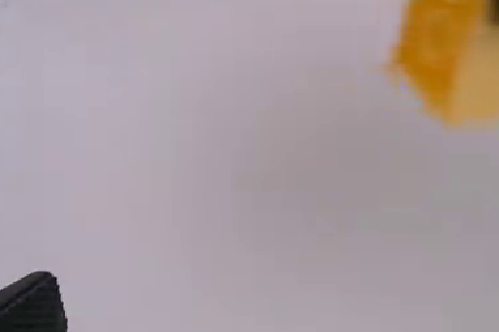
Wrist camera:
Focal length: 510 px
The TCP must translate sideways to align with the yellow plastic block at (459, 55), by 3.3cm right.
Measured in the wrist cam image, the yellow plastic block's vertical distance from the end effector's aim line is 3.5cm up.
